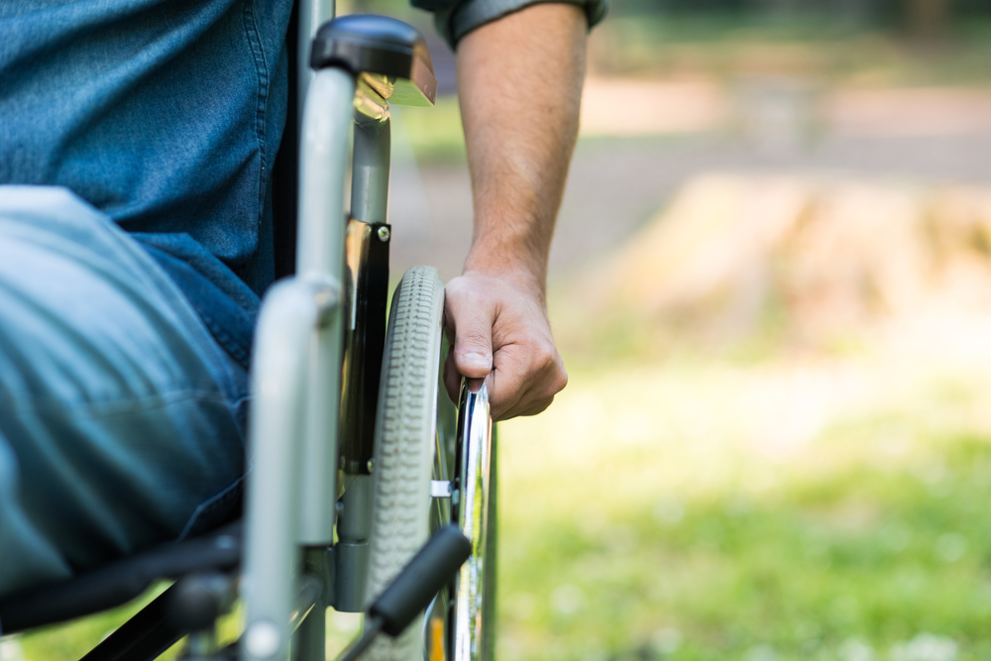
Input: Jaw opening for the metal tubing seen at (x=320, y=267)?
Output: 2.2 cm
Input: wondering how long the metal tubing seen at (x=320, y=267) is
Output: 23.7 cm
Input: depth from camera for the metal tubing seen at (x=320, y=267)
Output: 77.0 cm
